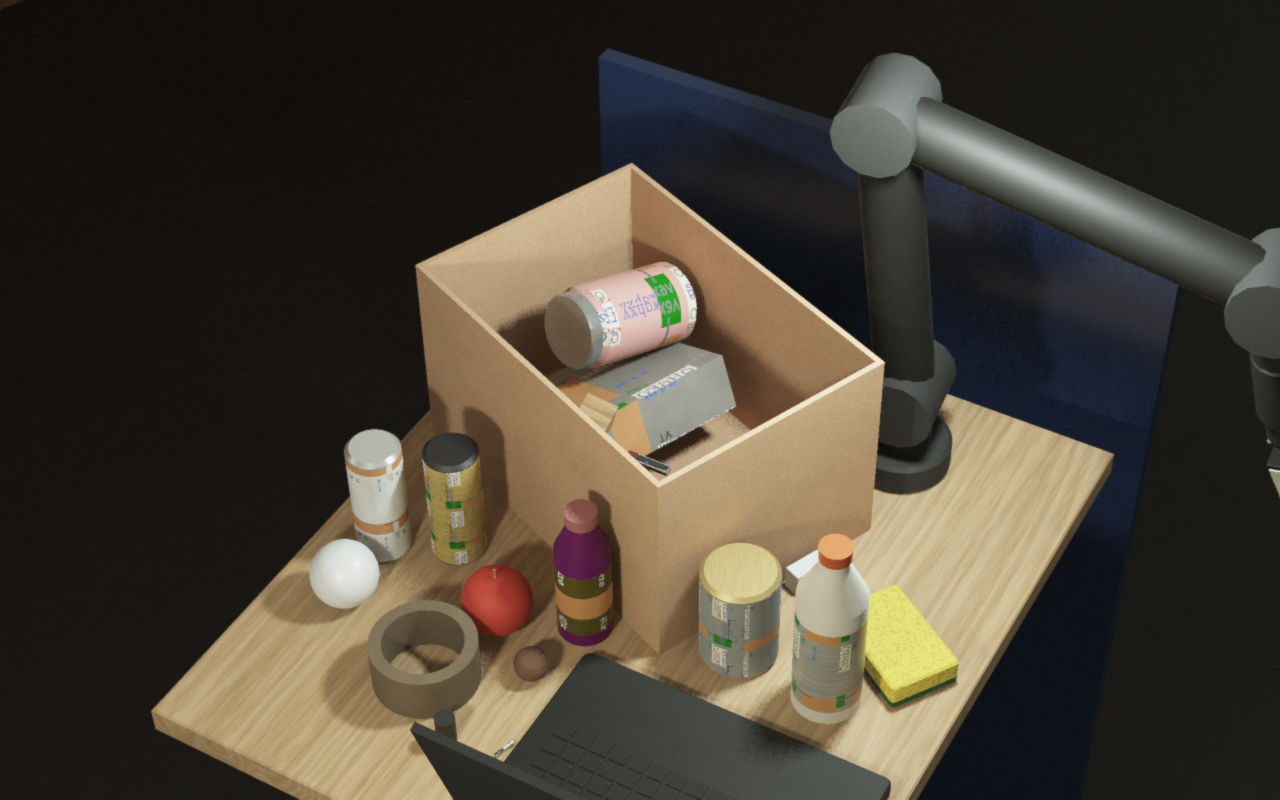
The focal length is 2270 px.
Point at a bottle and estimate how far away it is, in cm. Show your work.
Pixel: (830, 635)
Edge pixels: (794, 626), (866, 631)
Apparent size = √((866 − 794)² + (631 − 626)²) = 72 px
Physical size ≈ 6.2 cm
Depth = focal length × physical size ÷ apparent size = 2270 × 6.2 ÷ 72 = 195.5 cm
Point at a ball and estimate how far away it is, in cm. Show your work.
Pixel: (344, 573)
Edge pixels: (313, 589), (375, 558)
Apparent size = √((375 − 313)² + (589 − 558)²) = 69 px
Physical size ≈ 6.4 cm
Depth = focal length × physical size ÷ apparent size = 2270 × 6.4 ÷ 69 = 210.6 cm
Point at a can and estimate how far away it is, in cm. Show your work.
Pixel: (454, 498)
Edge pixels: (427, 501), (482, 496)
Apparent size = √((482 − 427)² + (501 − 496)²) = 55 px
Physical size ≈ 5.1 cm
Depth = focal length × physical size ÷ apparent size = 2270 × 5.1 ÷ 55 = 210.5 cm
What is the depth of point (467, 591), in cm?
208.7
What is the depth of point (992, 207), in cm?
228.6
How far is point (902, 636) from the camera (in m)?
2.073
